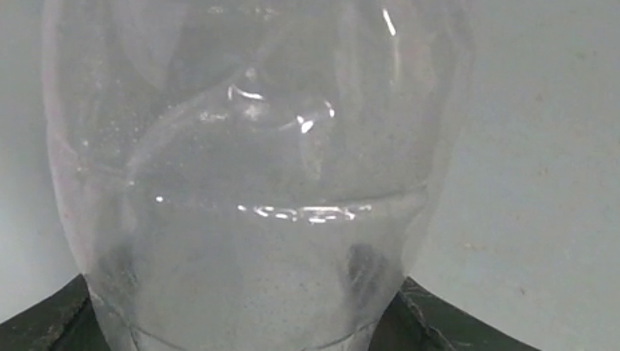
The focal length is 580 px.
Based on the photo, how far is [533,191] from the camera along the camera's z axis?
267 millimetres

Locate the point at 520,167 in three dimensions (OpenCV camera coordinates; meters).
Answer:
(0.095, -0.003, 0.271)

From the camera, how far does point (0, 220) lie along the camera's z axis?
1.597 ft

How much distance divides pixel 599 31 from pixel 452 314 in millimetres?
212

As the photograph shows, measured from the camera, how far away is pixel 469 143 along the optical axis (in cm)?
28.5

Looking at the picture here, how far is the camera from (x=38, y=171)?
0.468 m

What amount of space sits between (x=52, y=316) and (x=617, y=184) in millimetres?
234

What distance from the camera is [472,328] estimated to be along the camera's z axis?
9.2 cm

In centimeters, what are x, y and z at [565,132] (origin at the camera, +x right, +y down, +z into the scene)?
(11.2, -1.9, 26.4)

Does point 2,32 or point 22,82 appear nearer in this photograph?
point 22,82

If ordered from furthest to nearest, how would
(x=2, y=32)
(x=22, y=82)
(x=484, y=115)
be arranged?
1. (x=2, y=32)
2. (x=22, y=82)
3. (x=484, y=115)

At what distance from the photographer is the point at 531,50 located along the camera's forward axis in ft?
0.909

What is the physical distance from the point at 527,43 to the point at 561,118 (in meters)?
0.040

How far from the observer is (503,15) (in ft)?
0.938

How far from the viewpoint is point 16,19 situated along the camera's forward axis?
1.732ft

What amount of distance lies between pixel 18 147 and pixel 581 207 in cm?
44.6

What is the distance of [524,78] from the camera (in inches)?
10.88

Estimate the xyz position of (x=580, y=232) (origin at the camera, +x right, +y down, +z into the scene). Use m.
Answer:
(0.114, 0.025, 0.254)

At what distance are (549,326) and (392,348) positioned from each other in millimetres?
180

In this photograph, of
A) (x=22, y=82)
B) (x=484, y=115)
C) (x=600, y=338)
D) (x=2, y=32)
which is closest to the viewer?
(x=600, y=338)

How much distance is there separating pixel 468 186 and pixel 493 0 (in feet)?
0.301

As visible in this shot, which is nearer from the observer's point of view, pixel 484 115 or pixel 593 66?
pixel 593 66
